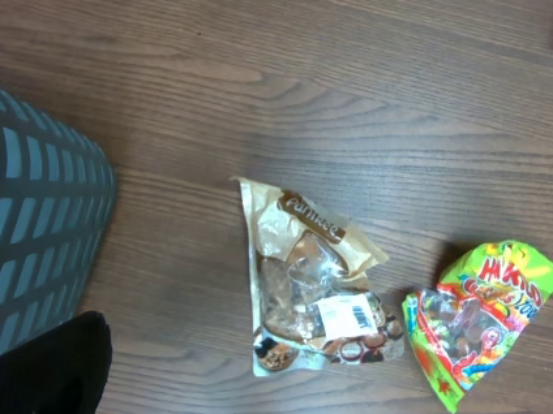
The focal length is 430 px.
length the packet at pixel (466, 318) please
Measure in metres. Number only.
0.155
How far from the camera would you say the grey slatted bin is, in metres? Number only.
0.210
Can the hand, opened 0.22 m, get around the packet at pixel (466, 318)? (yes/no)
yes
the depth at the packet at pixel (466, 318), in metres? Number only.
0.401
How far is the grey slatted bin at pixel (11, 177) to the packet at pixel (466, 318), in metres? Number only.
0.370
